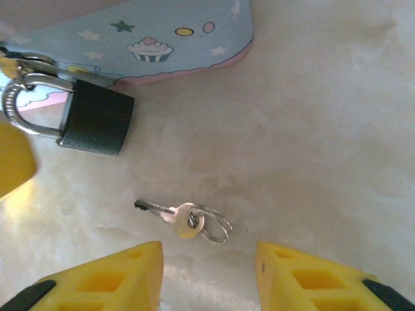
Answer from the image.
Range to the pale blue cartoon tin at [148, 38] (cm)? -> 8.8 cm
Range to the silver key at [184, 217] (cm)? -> 12.3 cm
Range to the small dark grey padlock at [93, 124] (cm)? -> 11.7 cm
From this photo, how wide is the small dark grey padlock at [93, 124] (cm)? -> 2.8 cm
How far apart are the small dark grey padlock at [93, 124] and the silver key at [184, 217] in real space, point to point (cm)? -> 6.1 cm
